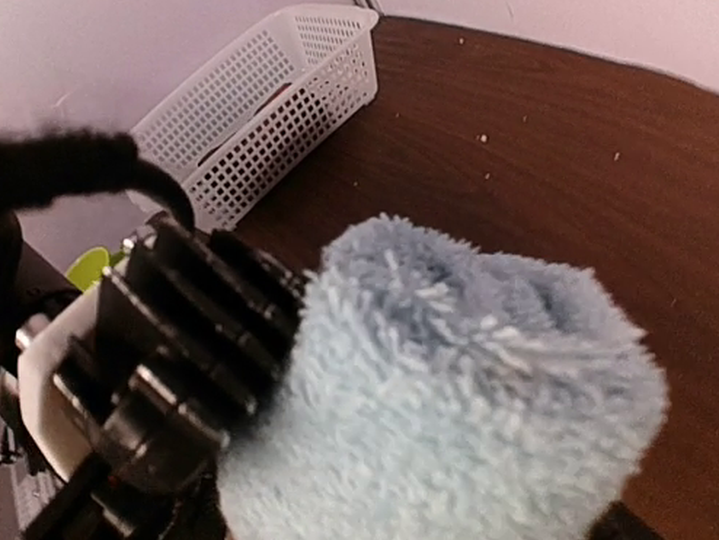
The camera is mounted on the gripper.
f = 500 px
**Report the depth value at point (708, 331). Answer in mm. Number only.**
276

**Of point (433, 19) and point (371, 168), is the latter farther from the camera? (Y/N)**
N

**i need the depth for point (515, 220)
Answer in mm. Number only.**
402

**Compared with point (271, 205), is point (210, 165) farther from the camera? (Y/N)**
N

**Not the pixel distance, the real one: how far is point (515, 220) from point (371, 168) (mm)? Number only.**
183

**How far into the scene is point (671, 533), counting from the camera (mm)? Number only.**
221

